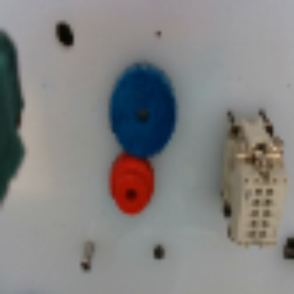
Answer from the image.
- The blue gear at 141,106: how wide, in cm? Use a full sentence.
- In reality, the blue gear at 141,106 is 6.5 centimetres wide.
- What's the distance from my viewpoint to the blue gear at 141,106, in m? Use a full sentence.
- The blue gear at 141,106 is at a depth of 0.265 metres.
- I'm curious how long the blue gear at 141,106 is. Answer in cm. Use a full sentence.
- The real-world length of the blue gear at 141,106 comes to approximately 9.5 centimetres.
